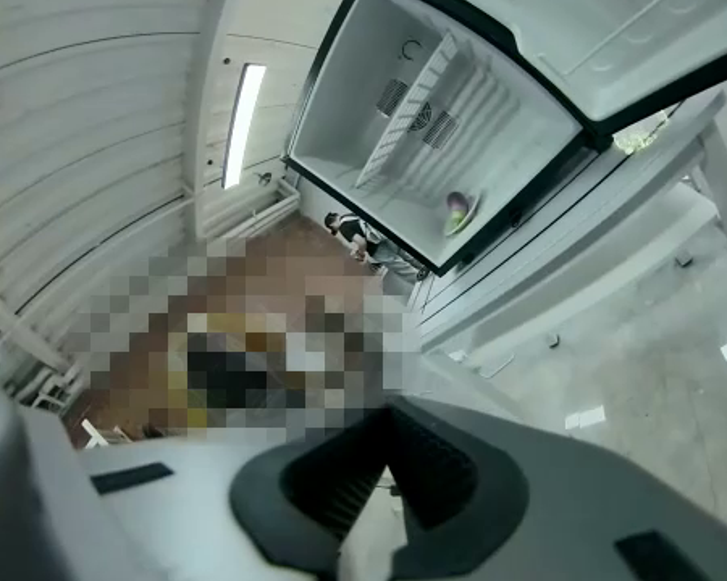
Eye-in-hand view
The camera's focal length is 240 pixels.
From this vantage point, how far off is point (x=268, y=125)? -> Looks like 101.8 in.
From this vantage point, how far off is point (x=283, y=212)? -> Looks like 146.1 in.
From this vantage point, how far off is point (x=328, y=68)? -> Looks like 14.2 in.
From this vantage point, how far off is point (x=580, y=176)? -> Looks like 11.0 in.
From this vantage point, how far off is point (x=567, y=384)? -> Looks like 32.1 in.
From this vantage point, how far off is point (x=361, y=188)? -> Looks like 21.4 in.
